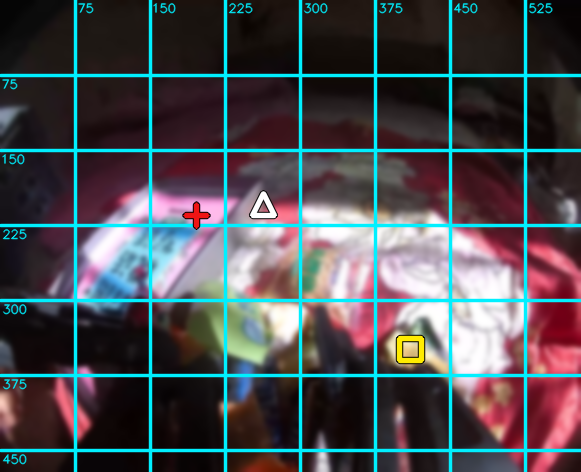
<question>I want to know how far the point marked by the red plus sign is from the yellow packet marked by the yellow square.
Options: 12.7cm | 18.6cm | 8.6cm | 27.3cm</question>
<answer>27.3cm</answer>
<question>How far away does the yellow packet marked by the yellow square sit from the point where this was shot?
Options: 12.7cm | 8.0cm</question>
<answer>8.0cm</answer>
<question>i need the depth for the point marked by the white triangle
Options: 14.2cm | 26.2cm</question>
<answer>26.2cm</answer>
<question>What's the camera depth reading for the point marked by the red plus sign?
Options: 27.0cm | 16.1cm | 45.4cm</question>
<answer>27.0cm</answer>
